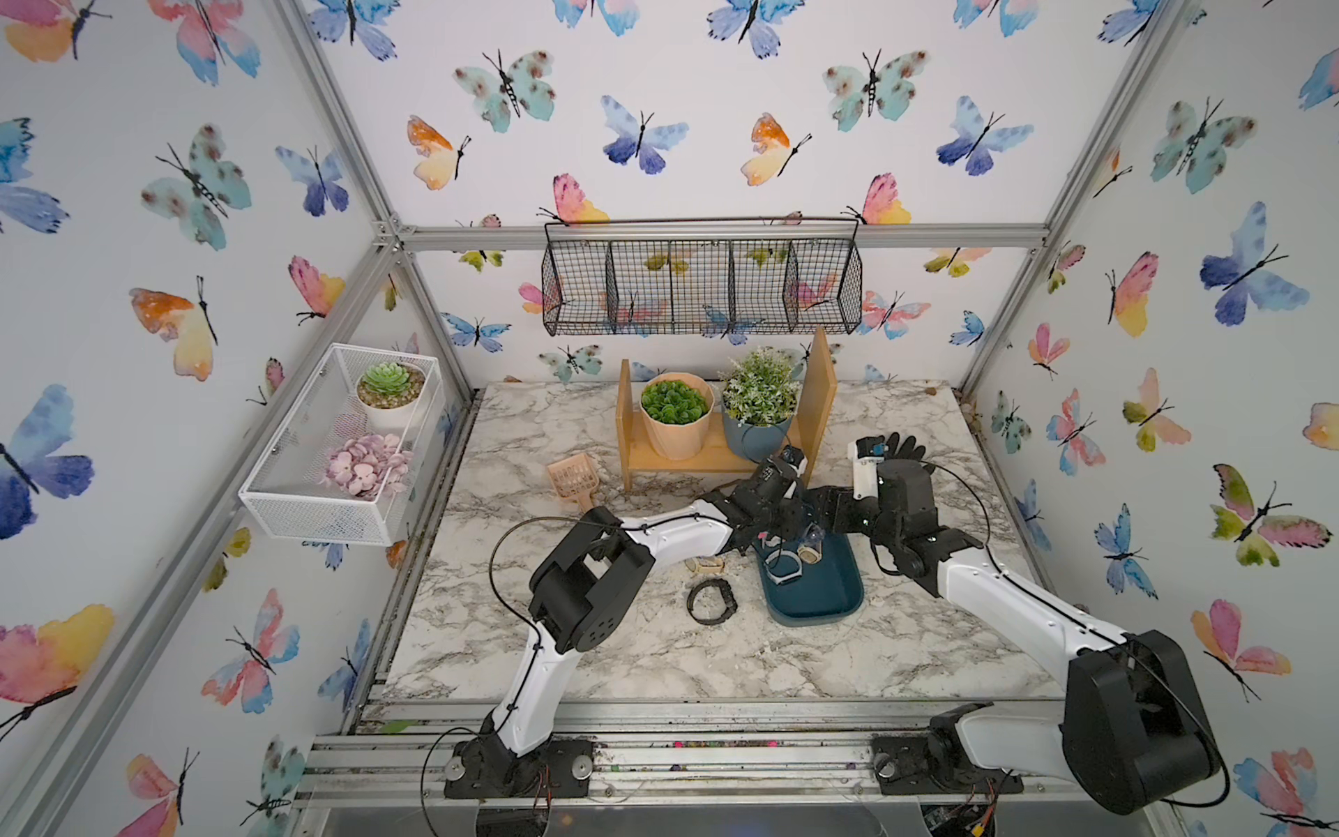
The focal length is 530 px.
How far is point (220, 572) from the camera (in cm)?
64.0
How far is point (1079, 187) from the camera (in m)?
0.87
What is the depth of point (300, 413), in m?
0.67
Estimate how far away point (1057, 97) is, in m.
0.81
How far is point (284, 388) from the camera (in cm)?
69.3
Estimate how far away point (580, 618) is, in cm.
52.8
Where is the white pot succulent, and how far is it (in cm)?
(387, 393), 72.6 cm
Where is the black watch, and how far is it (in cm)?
(731, 608), 87.1 cm
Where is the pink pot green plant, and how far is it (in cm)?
(676, 407), 93.2 cm
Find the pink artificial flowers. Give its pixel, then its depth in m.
(369, 465), 0.635 m
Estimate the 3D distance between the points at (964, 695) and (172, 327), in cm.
116.1
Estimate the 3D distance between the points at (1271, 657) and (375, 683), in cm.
121.5
